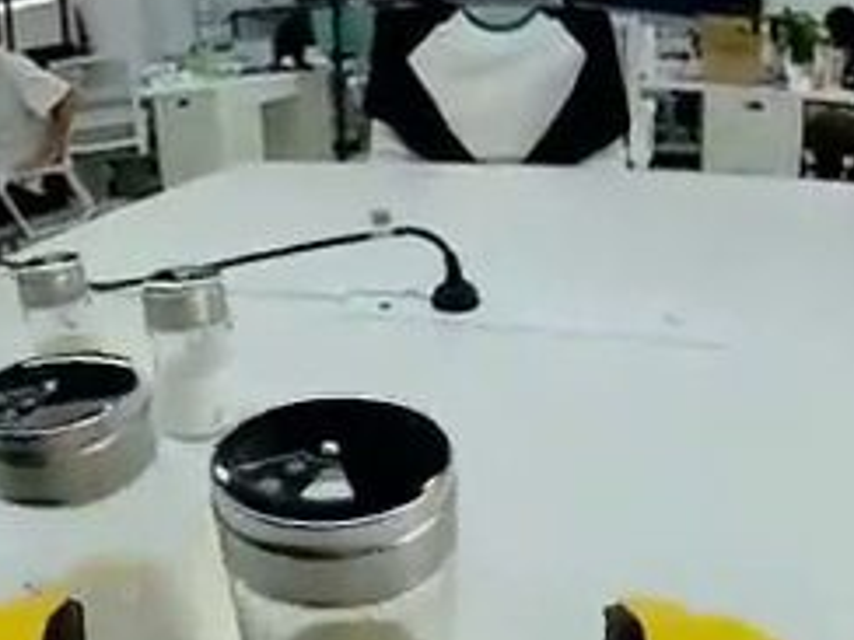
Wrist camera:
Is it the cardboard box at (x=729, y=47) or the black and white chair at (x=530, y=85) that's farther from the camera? The cardboard box
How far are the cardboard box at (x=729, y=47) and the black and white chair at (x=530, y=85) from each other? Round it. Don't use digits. Seventy inches
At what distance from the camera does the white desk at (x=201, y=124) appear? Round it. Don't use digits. One hundred thirty-five inches
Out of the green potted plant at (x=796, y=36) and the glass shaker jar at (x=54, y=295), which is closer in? The glass shaker jar
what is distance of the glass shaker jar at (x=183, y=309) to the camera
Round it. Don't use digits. Fifteen inches
